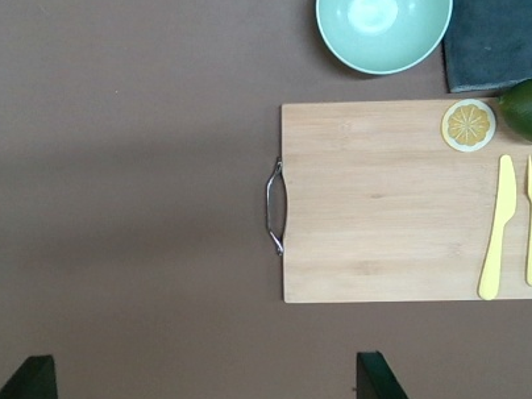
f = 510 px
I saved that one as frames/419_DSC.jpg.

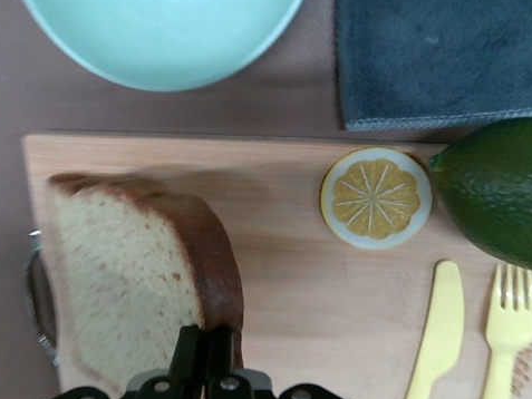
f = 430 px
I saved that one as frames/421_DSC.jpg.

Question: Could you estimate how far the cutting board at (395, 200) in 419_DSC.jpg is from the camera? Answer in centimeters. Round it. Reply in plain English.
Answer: The depth is 59 centimeters.

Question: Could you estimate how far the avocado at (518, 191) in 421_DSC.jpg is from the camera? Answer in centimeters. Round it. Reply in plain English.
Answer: Its depth is about 18 centimeters.

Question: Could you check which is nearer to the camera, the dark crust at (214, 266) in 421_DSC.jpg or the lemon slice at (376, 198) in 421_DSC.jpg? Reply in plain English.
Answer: The dark crust is closer.

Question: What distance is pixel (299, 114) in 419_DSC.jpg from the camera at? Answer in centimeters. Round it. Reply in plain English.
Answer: 56 centimeters, roughly.

